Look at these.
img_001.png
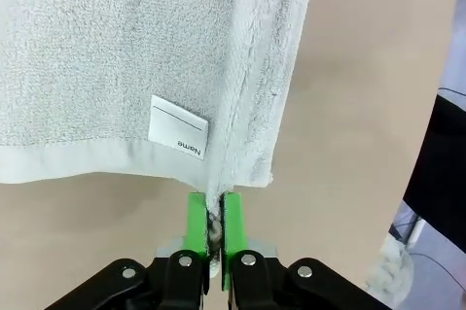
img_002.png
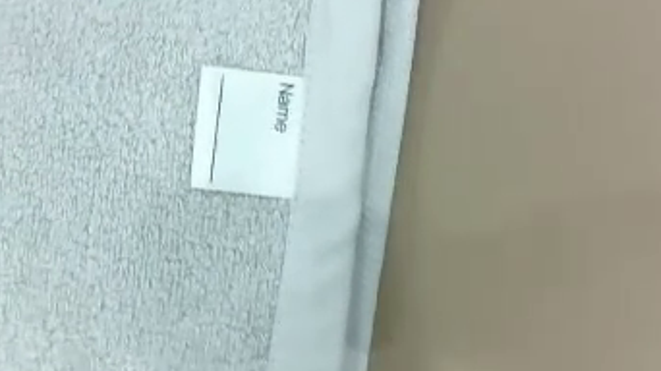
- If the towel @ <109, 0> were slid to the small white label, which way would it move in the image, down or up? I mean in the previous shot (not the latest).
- down
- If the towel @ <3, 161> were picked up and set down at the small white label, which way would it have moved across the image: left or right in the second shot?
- right
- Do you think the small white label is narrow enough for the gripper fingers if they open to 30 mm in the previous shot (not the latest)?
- yes
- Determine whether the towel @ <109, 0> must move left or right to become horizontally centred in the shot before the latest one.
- right
